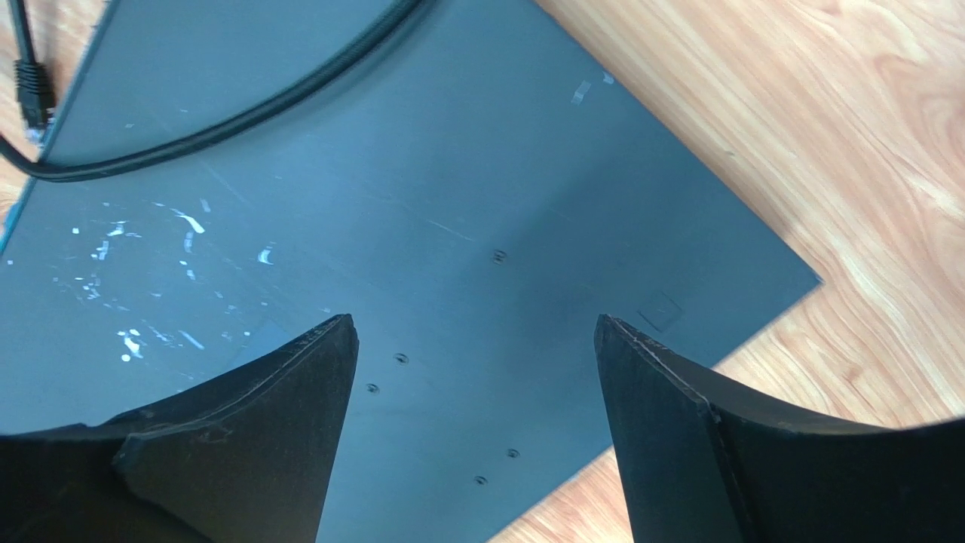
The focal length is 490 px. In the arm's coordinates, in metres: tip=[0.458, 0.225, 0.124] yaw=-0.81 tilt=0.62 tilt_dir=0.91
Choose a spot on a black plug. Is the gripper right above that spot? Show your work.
Black plug: at (35, 89)
Where the gripper would land: (491, 273)
Error right in the image ≈ -0.238 m
Error up in the image ≈ 0.083 m
Image right, in the arm's axes = (cos(yaw), sin(yaw)) = (cos(-0.81), sin(-0.81)) = (0.689, -0.724)
Image up, in the arm's axes = (-sin(yaw), cos(yaw)) = (0.724, 0.689)
Move = error right × image right + error up × image up = -0.238 × (0.689, -0.724) + 0.083 × (0.724, 0.689) = (-0.104, 0.229) m
Target = tip + move = (0.458, 0.225) + (-0.104, 0.229) = (0.354, 0.454) m
Distance to move = √((-0.104)² + 0.229²) = 0.252 m
Lined up (within 0.02 m)? 0.252 ≥ 0.02, so no
